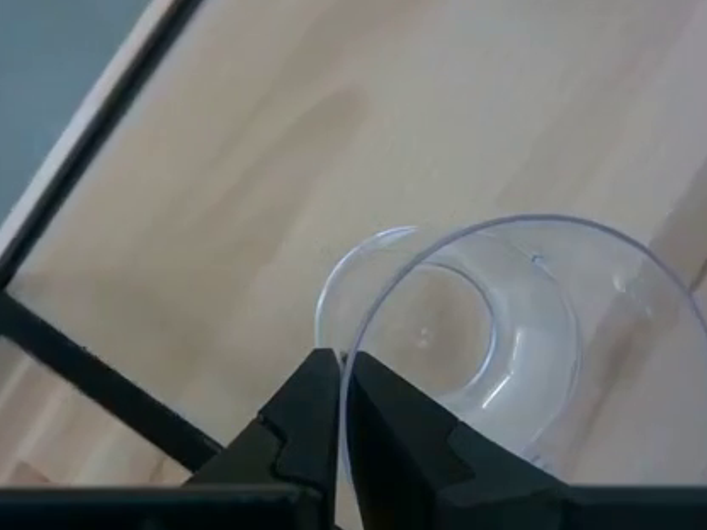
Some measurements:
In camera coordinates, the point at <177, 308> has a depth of 8 inches.
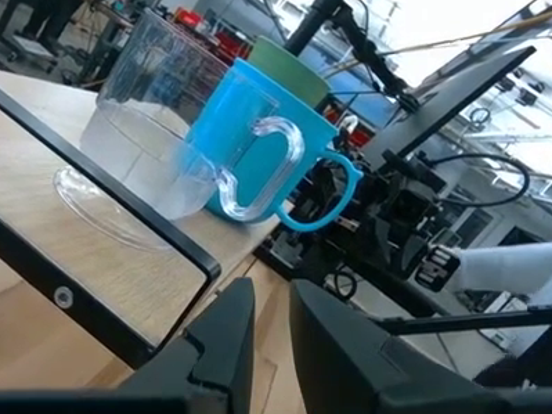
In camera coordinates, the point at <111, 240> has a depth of 7 inches.
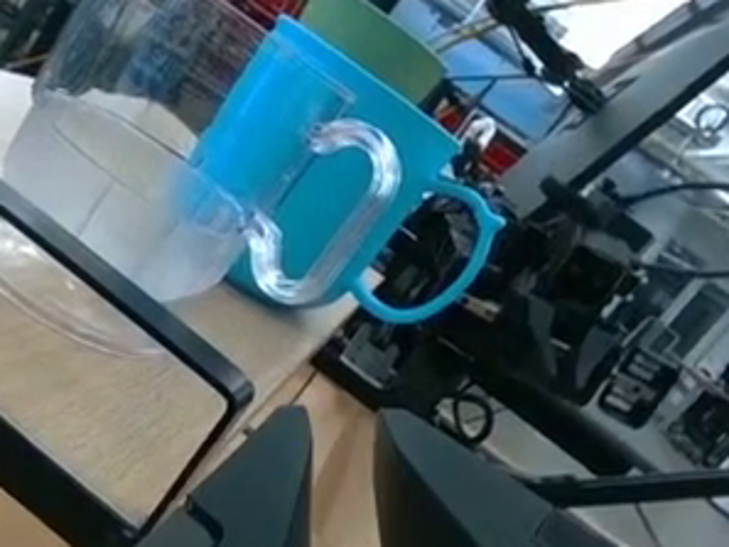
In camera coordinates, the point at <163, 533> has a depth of 3 inches.
